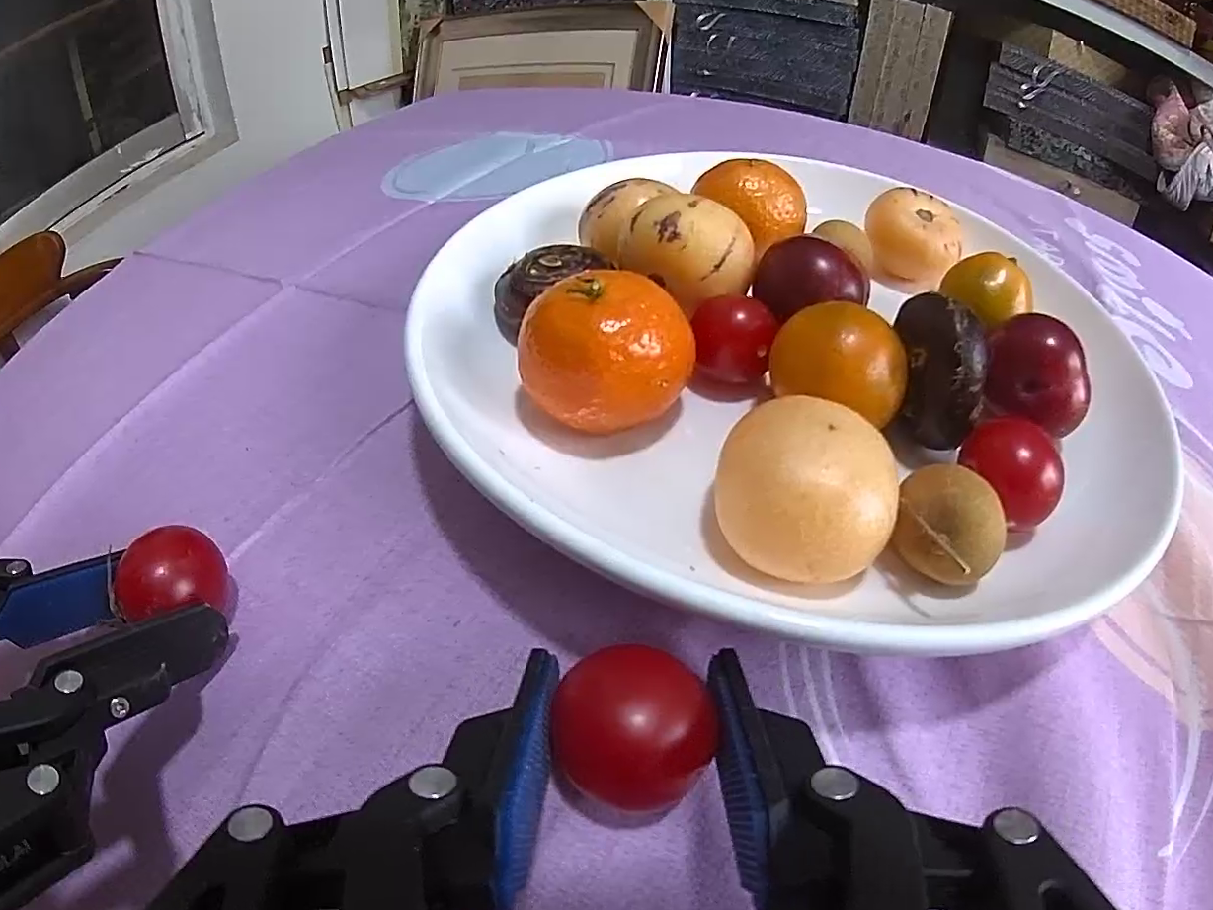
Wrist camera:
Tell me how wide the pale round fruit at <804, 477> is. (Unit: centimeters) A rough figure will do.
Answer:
4 centimeters
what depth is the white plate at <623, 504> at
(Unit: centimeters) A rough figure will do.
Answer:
15 centimeters
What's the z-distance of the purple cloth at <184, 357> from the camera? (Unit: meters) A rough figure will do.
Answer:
0.22 meters
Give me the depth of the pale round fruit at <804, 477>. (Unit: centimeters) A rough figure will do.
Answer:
12 centimeters
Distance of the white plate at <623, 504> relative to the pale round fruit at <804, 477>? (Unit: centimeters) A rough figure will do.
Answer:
5 centimeters
